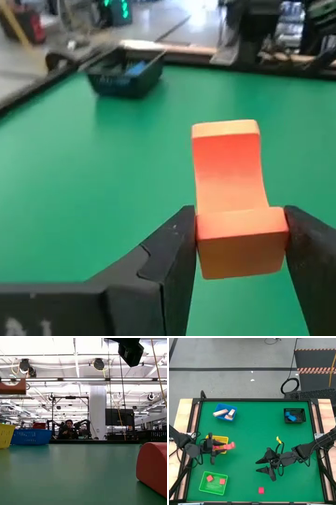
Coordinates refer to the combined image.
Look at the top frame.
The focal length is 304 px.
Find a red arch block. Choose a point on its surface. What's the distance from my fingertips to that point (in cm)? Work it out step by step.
Where the fingertips would meet: at (239, 224), depth ≈ 11.0 cm
Red arch block: at (230, 190), depth ≈ 11.7 cm
Ahead = object depth - fingertip depth = 11.7 - 11.0 = 0.7 cm
Right of the fingertips ≈ -0.3 cm
Down from the fingertips ≈ -1.2 cm
Distance = √(ahead² + right² + down²) = √(0.7² + (-0.3)² + (-1.2)²) = 1.4 cm
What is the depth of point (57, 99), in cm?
53.7
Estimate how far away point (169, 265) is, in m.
0.065
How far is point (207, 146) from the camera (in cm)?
12.4
